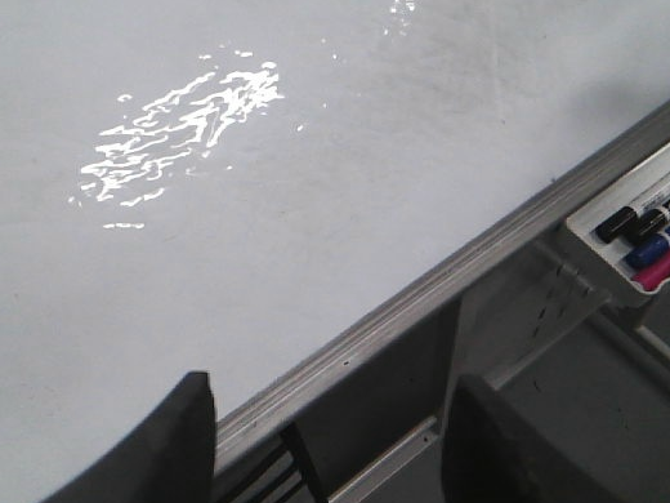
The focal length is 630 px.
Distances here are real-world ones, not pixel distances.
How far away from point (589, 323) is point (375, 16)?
1.066 meters

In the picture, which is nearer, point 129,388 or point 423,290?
point 129,388

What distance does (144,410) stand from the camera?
264mm

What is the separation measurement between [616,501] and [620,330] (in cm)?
123.4

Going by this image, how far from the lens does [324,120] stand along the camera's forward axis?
0.279m

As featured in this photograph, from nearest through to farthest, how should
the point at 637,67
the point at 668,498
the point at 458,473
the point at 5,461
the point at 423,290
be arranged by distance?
the point at 458,473 < the point at 5,461 < the point at 423,290 < the point at 637,67 < the point at 668,498

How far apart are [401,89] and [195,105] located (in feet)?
0.316

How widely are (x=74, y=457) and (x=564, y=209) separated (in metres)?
0.261

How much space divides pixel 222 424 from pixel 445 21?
0.209 metres

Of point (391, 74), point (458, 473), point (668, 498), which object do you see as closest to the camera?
point (458, 473)

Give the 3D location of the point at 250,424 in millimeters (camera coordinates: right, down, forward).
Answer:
(-37, 77, 283)

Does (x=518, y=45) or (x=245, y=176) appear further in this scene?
(x=518, y=45)

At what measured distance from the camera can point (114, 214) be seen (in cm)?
24.6

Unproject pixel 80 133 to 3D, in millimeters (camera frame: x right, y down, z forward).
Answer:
(-95, -44, 237)

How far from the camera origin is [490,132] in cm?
31.6

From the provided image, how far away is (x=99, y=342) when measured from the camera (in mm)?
251

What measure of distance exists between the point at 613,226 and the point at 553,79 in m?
0.216

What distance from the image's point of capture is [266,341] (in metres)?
0.283

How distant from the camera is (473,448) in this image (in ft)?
0.318

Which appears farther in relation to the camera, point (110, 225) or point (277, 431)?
point (277, 431)

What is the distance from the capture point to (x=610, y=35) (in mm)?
335

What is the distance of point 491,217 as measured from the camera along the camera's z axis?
1.065 feet

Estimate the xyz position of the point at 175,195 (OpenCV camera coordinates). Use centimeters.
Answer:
(-6.4, -2.3, 25.6)
